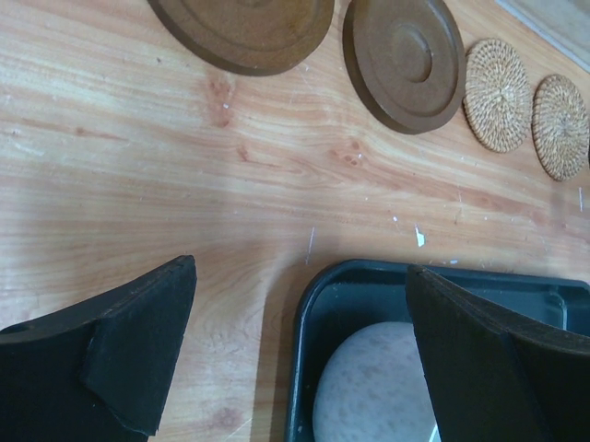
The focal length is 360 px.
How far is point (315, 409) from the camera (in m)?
0.186
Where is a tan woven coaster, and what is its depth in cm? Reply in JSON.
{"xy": [499, 97], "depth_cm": 30.2}
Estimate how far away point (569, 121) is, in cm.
36.4
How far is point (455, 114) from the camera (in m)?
0.284
